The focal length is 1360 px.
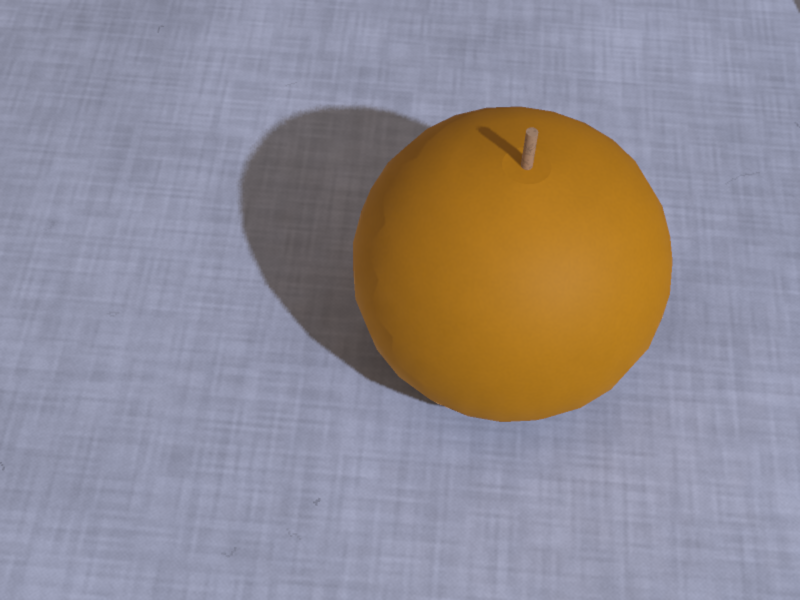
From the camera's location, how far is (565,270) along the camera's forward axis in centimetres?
27.9

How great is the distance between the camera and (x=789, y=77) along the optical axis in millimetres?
402

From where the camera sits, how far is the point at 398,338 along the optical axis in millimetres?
294

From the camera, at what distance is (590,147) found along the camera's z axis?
294 millimetres

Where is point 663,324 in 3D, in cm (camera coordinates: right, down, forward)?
(6.7, 0.6, 34.7)

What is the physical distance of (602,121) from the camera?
388mm

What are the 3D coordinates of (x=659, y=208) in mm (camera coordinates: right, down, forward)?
(58, -20, 302)

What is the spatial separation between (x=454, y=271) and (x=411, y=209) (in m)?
0.018

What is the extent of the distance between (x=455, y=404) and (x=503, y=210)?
0.047 meters

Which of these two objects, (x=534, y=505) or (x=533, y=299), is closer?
(x=533, y=299)

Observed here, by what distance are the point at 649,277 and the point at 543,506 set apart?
0.061 meters

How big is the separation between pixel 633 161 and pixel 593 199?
0.081 feet

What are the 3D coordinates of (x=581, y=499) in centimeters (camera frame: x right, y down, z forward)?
(4.2, 4.6, 31.6)

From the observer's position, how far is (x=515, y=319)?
280mm

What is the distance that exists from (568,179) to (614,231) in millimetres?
15

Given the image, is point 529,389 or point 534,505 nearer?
point 529,389

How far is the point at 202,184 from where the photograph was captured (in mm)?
369

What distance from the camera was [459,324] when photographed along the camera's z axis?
0.928ft

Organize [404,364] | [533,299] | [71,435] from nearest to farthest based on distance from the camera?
[533,299]
[404,364]
[71,435]

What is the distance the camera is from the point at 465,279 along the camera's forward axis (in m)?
0.280

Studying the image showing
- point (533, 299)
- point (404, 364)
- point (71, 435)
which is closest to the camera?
point (533, 299)

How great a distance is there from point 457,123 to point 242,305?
8.0cm

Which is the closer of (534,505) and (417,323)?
(417,323)
